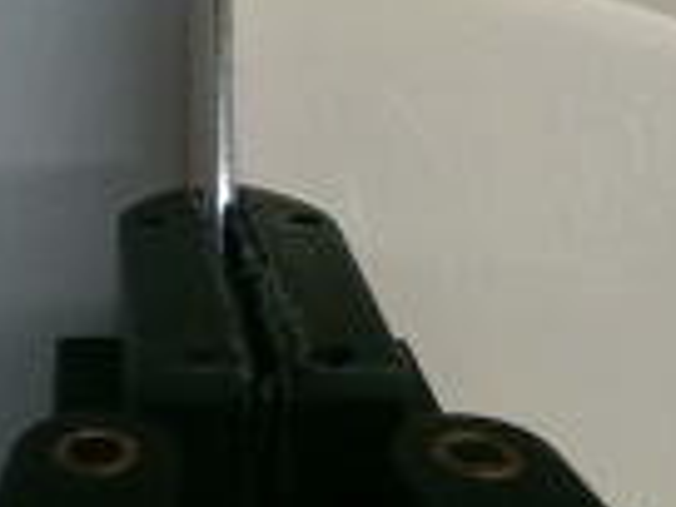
Query: Seen from the camera, which is farther off, the point at [77, 474] or the point at [424, 315]? Answer in a sentence.
Result: The point at [424, 315], it's more distant.
Query: Let me know the depth of the point at [400, 390]. Give it in cm. Tell me briefly.
Result: 7.9 centimeters from the camera.
Query: Of the point at [181, 305] and the point at [613, 434], which is a longer way from the camera? Answer in a sentence.
Result: The point at [613, 434], it's more distant.
Query: Guess how far the point at [330, 424] is from the lens. Give it in cm. Tell me briefly.
Result: About 7.8 centimeters from the camera.
Query: Give me the depth of the point at [459, 72]. Give it in cm. Tell me briefly.
Result: Around 16.2 centimeters.
Query: Please estimate how far the point at [330, 424] lies from the point at [77, 474]. Give it in cm. Tell me briefly.
Result: 1.9 centimeters or so.
Query: Find the real distance, not the image one, between the point at [400, 390] and the point at [181, 305]. Give it in cm. Tell me briefly.
Result: About 1.8 centimeters, straight-line.
Query: What is the distance between the point at [424, 315] and the point at [613, 434], measured point to point? Give it in cm. Tell me briefly.
Result: Best guess: 3.3 centimeters.
